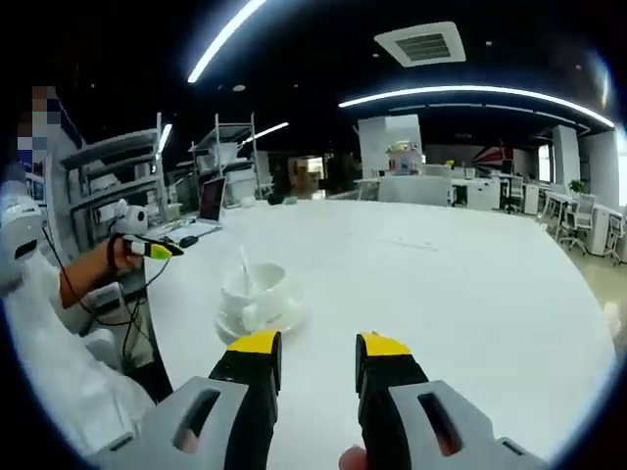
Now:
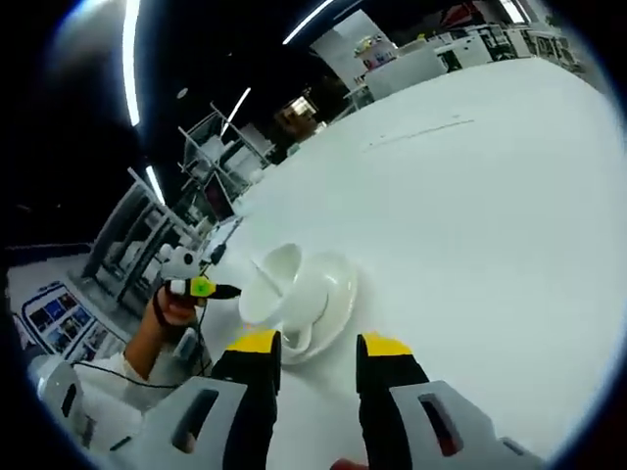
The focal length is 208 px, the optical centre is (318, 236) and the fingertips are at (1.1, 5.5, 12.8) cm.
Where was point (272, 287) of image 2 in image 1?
[249, 285]
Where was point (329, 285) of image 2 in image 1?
[286, 305]
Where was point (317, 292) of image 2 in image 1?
[278, 305]
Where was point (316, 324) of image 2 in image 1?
[266, 325]
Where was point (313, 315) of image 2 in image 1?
[267, 318]
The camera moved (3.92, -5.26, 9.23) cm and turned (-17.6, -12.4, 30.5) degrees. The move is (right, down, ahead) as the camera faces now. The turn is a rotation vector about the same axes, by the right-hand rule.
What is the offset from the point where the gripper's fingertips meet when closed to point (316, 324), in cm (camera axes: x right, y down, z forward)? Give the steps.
Same point in image 1: (266, 325)
Lens distortion: small
Corrected for the turn = (266, 325) rotated by (17.6, 12.4, -30.5) degrees = (344, 259)
Disparity in y = 259 - 324 = -65 px
Pixels from centre = 259 - 236 = 23 px
Depth = (focal length * move down - pixels from centre * move ahead) / disparity = (208 * (-5.26) - 23 * 9.23) / (-65) = (-1094.08 - 212.29) / (-65) = -1306.37 / (-65) = 20.1 cm
Right of the camera ≈ -0.1 cm
Down from the camera ≈ 9.1 cm
Offset = (right, down, depth) - fingertips = (-0.1, 9.1, 20.1) - (1.1, 5.5, 12.8) = (-1.2, 3.6, 7.3) cm
Would the fingertips close on that exact spot? no
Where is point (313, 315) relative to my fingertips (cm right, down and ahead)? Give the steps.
Same point in image 1: (267, 318)
Lens distortion: small
Corrected for the turn = (267, 318) rotated by (17.6, 12.4, -30.5) degrees = (342, 254)
Disparity in y = 254 - 315 = -61 px
Pixels from centre = 254 - 236 = 18 px
Depth = (focal length * move down - pixels from centre * move ahead) / disparity = (208 * (-5.26) - 18 * 9.23) / (-61) = (-1094.08 - 166.14) / (-61) = -1260.22 / (-61) = 20.7 cm
Right of the camera ≈ -0.4 cm
Down from the camera ≈ 8.3 cm
Offset = (right, down, depth) - fingertips = (-0.4, 8.3, 20.7) - (1.1, 5.5, 12.8) = (-1.5, 2.8, 7.9) cm
Would the fingertips close on that exact spot? no
